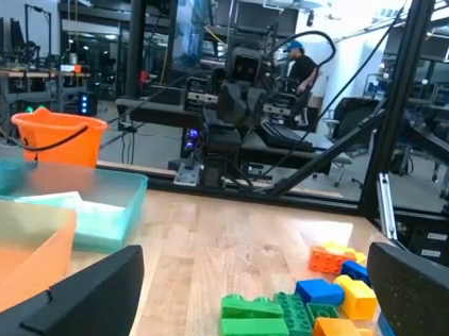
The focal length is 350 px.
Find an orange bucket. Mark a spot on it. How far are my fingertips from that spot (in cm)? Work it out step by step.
Where the fingertips would meet: pixel (254, 255), depth ≈ 11.0 cm
Orange bucket: pixel (47, 128), depth ≈ 58.0 cm
Ahead = object depth - fingertip depth = 58.0 - 11.0 = 47.0 cm
Right of the fingertips ≈ -30.6 cm
Down from the fingertips ≈ -13.3 cm
Total distance = sqrt(ahead^2 + right^2 + down^2) = sqrt(47.0^2 + (-30.6)^2 + (-13.3)^2) = 57.6 cm
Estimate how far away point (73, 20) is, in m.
4.32
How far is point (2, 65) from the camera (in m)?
3.69
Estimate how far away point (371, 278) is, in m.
0.11
